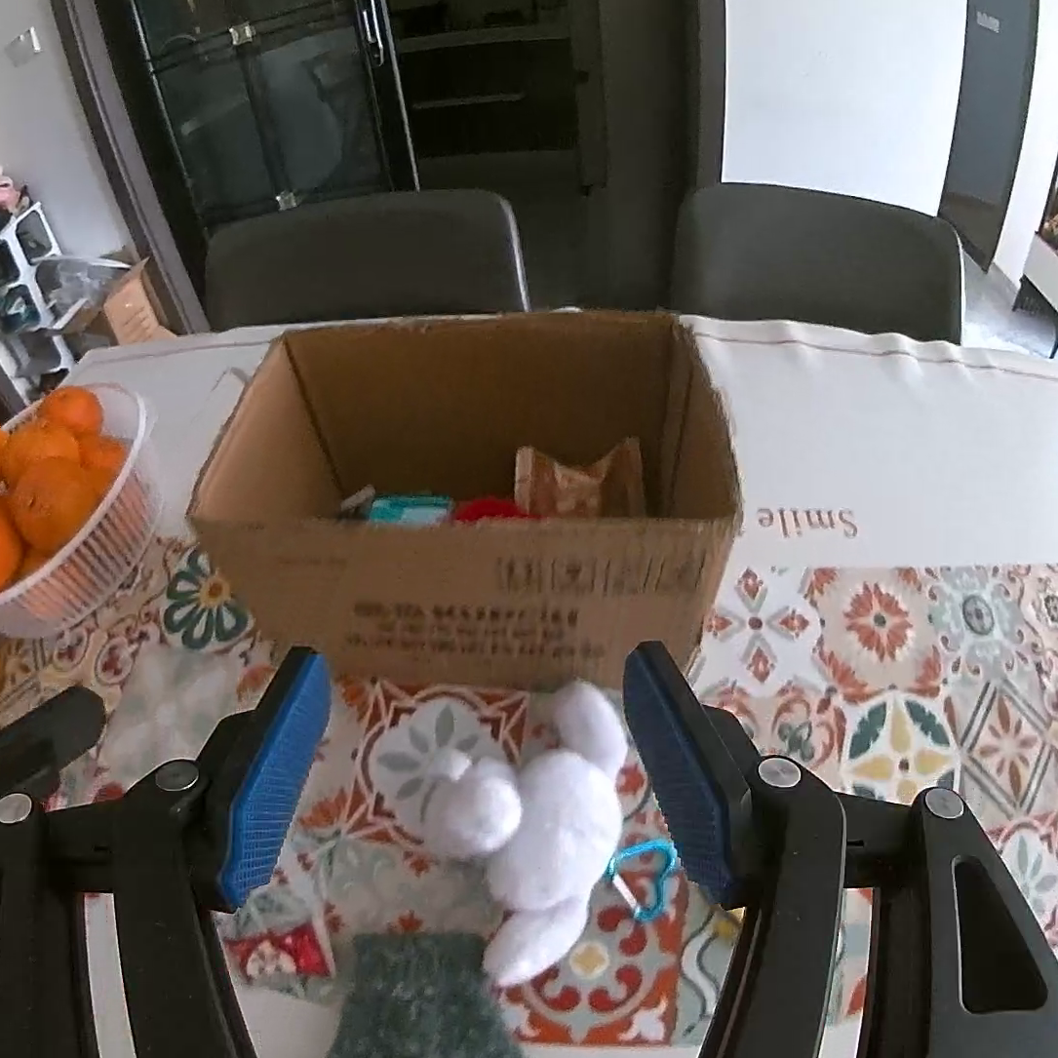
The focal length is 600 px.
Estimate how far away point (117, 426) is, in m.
0.495
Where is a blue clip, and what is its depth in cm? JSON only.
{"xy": [646, 846], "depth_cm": 25.8}
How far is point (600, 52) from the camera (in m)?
1.157
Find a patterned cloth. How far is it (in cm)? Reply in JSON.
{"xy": [971, 671], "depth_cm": 28.5}
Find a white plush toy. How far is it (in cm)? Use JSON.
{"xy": [543, 825], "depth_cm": 23.6}
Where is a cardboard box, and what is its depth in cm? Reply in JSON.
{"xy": [397, 407], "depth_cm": 36.9}
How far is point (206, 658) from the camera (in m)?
0.372
